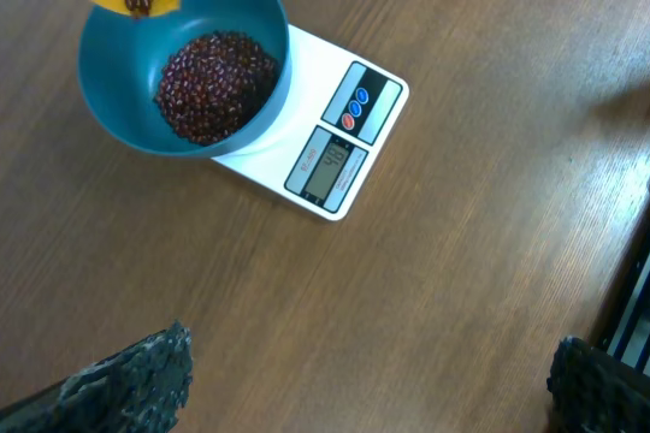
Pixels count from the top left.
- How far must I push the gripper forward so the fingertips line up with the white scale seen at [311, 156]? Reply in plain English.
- I'd say 28.2 centimeters.
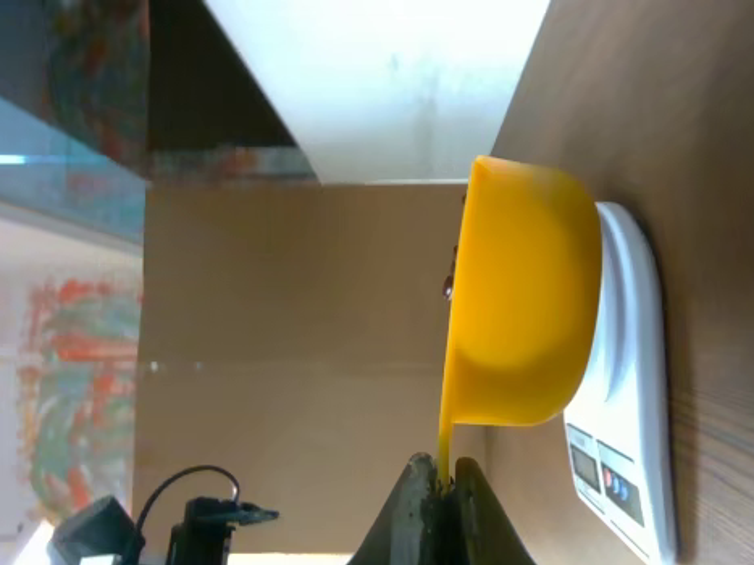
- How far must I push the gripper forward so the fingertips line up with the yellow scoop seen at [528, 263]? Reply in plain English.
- I'd say 2.4 centimeters.
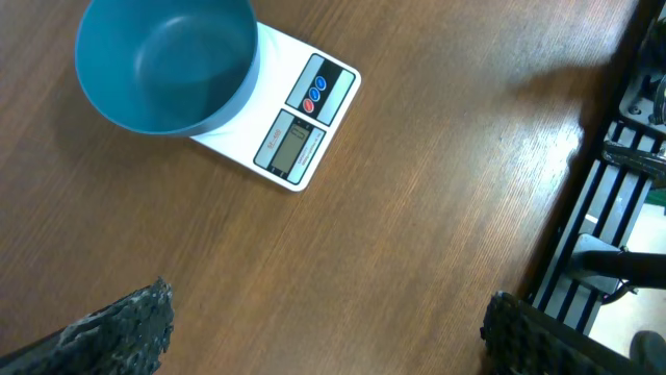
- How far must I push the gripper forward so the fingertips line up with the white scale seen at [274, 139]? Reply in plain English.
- I'd say 28.1 centimeters.
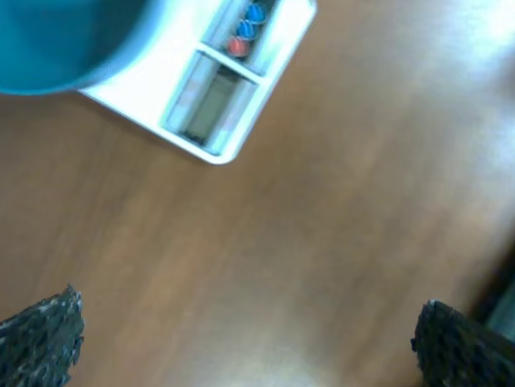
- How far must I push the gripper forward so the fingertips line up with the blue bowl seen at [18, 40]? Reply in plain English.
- I'd say 21.3 centimeters.
